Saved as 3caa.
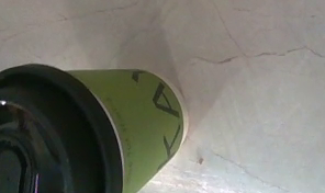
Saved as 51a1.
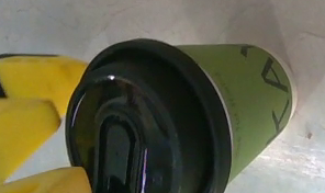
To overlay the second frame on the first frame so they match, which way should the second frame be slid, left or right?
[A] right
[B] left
B
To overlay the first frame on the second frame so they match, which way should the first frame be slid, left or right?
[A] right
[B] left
A
